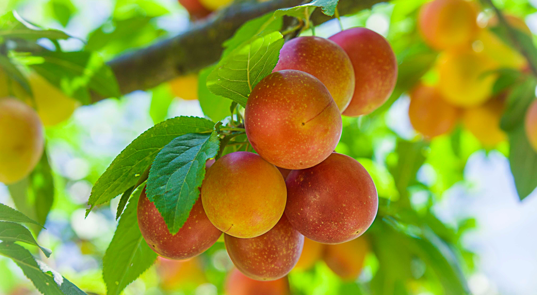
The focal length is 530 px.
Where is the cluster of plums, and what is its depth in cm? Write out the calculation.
Position in the image: (290, 160)
Edge pixels: (189, 257), (380, 36)
Size in the image = √((380 − 189)² + (257 − 36)²) = 292 px
Real size ≈ 11.6 cm
Depth = focal length × real size ÷ size in the image = 530 × 11.6 ÷ 292 = 21.1 cm
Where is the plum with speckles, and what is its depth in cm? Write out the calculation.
Position in the image: (292, 120)
Edge pixels: (264, 77), (319, 162)
Size in the image = √((319 − 264)² + (162 − 77)²) = 101 px
Real size ≈ 3.7 cm
Depth = focal length × real size ÷ size in the image = 530 × 3.7 ÷ 101 = 19.4 cm
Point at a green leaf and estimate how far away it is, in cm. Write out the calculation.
Position in the image: (142, 156)
Edge pixels: (87, 202), (193, 116)
Size in the image = √((193 − 87)² + (202 − 116)²) = 136 px
Real size ≈ 5.4 cm
Depth = focal length × real size ÷ size in the image = 530 × 5.4 ÷ 136 = 21.0 cm
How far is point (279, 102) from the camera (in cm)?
19.4
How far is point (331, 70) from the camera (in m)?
0.22
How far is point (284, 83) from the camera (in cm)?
19.7
